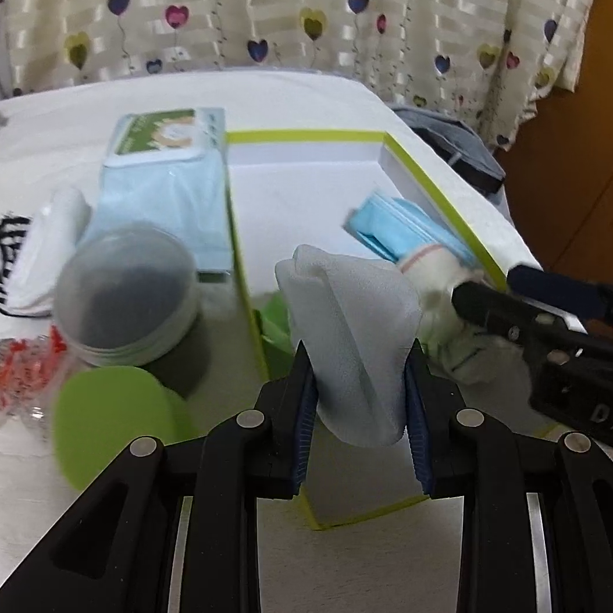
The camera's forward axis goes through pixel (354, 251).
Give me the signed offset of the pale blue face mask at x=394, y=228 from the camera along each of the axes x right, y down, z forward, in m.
(0.024, -0.019, 0.231)
